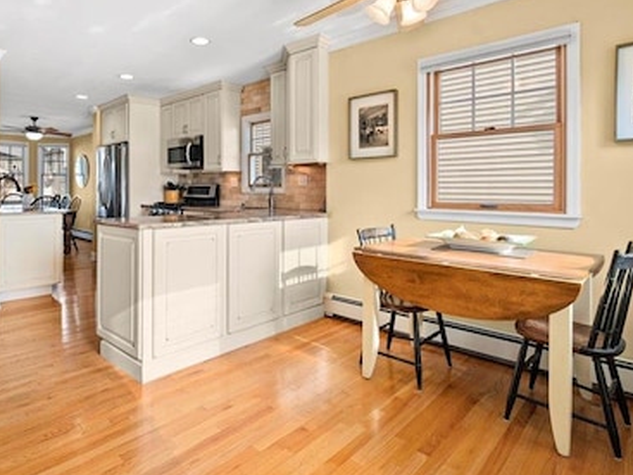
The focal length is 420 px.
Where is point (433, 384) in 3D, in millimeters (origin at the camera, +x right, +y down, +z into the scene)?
(644, 829, 2658)

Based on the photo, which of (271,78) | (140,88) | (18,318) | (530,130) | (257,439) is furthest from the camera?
(140,88)

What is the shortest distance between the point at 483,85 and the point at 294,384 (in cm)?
231

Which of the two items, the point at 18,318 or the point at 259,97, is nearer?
the point at 18,318

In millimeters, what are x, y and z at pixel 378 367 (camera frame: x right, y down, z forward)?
(358, 799, 2841)

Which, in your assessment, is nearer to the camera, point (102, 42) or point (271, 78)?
point (102, 42)

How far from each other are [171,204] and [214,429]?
3640mm

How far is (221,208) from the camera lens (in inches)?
195

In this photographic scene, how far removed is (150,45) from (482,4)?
2.63m

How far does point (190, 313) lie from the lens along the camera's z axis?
265 centimetres

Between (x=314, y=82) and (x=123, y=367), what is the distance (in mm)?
2663

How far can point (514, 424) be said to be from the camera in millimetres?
2283

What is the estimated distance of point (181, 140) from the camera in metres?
5.09

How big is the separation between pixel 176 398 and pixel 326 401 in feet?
2.64

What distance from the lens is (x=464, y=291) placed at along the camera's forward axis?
2.20 metres

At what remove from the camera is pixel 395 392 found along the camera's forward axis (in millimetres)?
2511

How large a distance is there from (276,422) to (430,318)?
1.53 m

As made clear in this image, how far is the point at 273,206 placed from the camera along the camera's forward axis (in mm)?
4319

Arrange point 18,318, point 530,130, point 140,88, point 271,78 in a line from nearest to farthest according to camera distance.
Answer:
point 530,130, point 18,318, point 271,78, point 140,88

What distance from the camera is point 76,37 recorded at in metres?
3.14

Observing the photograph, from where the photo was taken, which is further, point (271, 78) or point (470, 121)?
point (271, 78)

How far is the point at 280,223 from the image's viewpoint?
3.28 m

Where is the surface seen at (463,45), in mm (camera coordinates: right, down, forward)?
(983, -1336, 2947)
